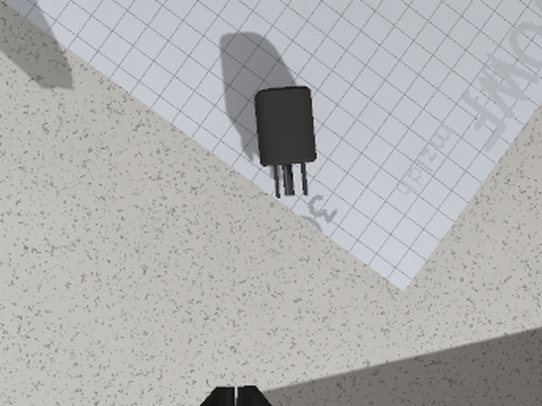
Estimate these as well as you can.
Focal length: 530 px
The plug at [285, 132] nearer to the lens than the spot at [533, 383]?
yes

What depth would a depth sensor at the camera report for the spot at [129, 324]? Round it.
27 cm

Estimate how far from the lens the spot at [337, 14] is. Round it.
26 cm

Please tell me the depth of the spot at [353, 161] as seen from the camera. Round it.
26 cm

